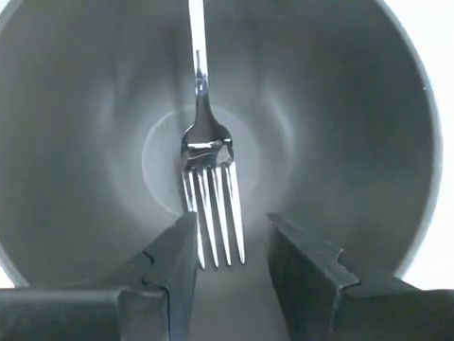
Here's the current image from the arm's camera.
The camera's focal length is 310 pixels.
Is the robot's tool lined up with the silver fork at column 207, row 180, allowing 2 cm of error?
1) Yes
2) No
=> 1)
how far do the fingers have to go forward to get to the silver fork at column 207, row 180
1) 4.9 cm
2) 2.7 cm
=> 1)
